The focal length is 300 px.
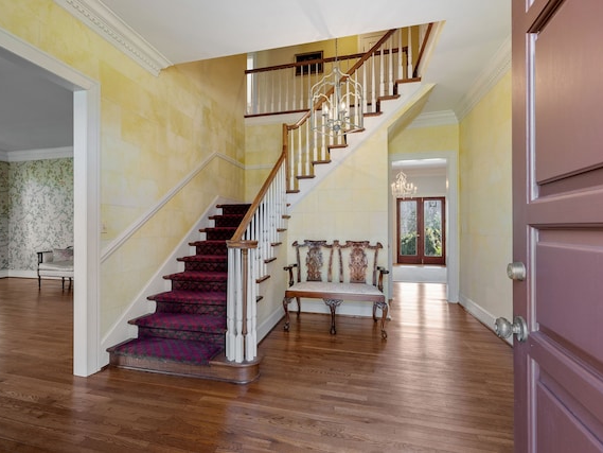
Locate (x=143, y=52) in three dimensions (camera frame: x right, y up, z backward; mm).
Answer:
(-1567, 1720, -2901)

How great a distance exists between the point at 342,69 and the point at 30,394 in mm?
5996

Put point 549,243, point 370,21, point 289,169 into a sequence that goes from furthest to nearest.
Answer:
point 289,169
point 370,21
point 549,243

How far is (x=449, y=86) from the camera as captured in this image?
395 centimetres

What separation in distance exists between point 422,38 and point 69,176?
7694 mm

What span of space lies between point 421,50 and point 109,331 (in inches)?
184

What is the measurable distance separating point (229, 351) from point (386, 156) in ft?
10.4

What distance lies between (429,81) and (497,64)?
777 mm

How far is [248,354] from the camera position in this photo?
241cm

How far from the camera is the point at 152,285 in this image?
3145 mm

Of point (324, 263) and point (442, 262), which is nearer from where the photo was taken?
point (324, 263)

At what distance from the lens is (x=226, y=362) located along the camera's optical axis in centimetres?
237

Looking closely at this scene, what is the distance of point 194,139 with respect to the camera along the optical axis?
3948 millimetres

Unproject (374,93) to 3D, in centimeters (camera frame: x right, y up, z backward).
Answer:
(102, 187, -422)

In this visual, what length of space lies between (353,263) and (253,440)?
275 centimetres

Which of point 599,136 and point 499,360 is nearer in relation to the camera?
point 599,136

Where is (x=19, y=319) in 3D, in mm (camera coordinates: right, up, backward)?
(-3675, -1215, -3769)

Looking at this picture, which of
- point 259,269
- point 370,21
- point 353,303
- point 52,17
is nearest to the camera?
point 52,17

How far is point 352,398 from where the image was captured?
6.90 ft

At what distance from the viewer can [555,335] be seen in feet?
2.45

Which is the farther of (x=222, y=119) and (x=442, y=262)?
(x=442, y=262)

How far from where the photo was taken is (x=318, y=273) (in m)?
4.20

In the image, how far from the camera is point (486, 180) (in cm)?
367
